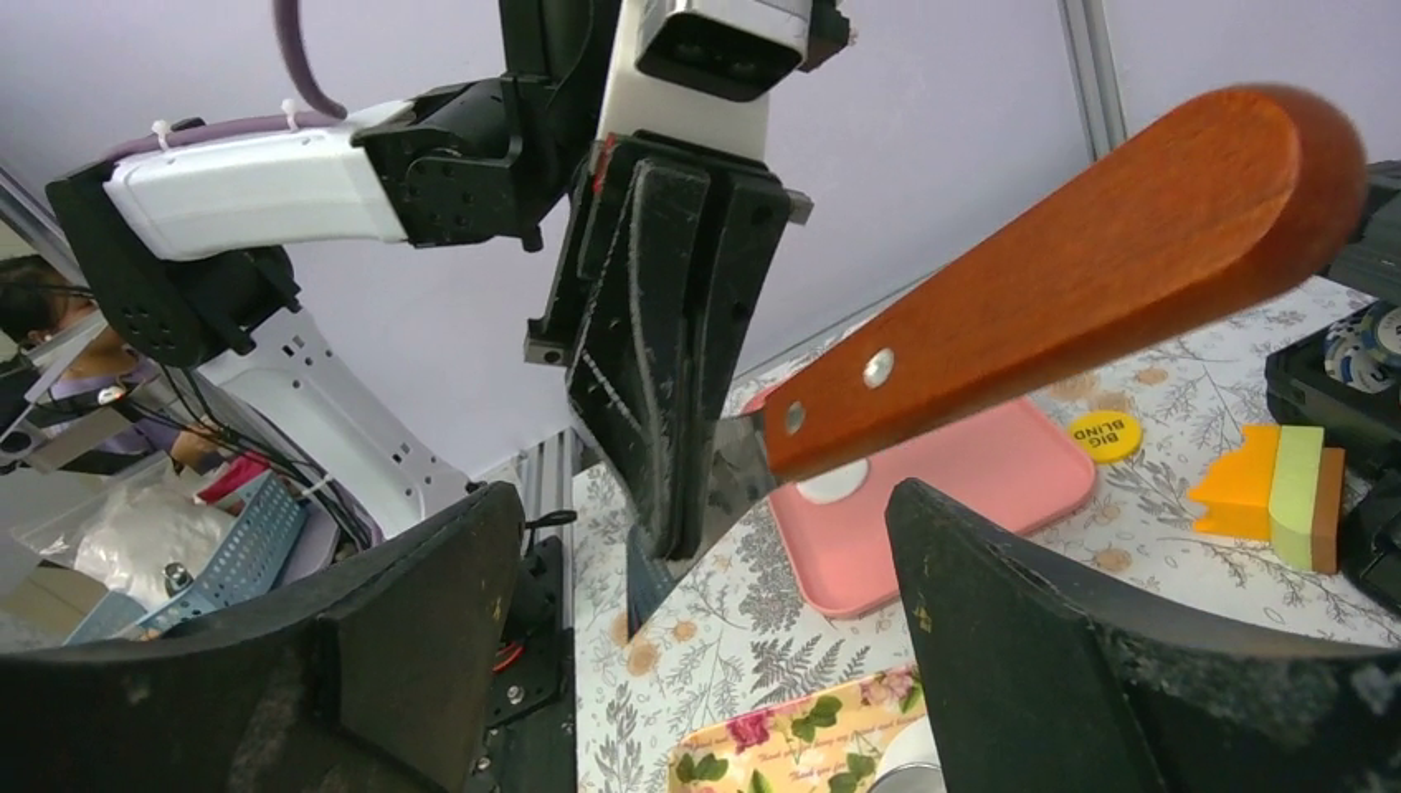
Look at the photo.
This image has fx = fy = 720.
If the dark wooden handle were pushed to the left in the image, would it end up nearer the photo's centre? yes
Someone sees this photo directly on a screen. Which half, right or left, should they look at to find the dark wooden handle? right
